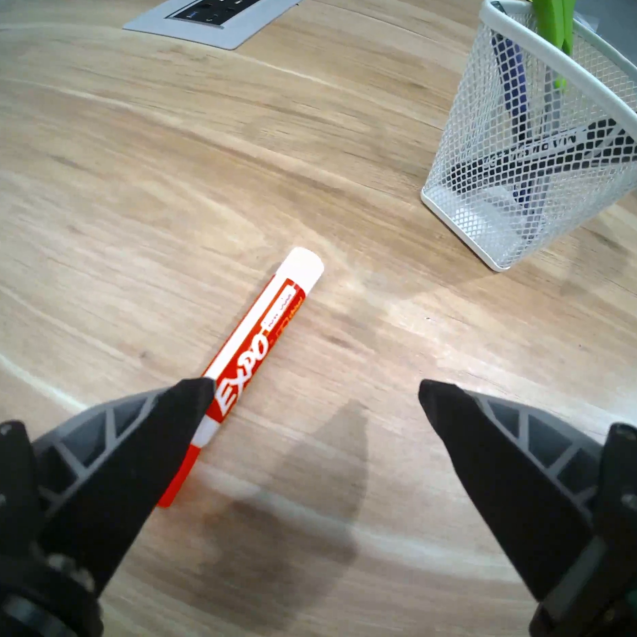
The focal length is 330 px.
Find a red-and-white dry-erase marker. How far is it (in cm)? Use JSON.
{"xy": [256, 334], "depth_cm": 13.0}
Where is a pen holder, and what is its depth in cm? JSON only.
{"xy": [546, 140], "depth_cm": 11.9}
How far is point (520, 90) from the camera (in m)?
0.115
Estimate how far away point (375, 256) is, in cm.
17.8
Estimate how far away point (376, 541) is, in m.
0.120
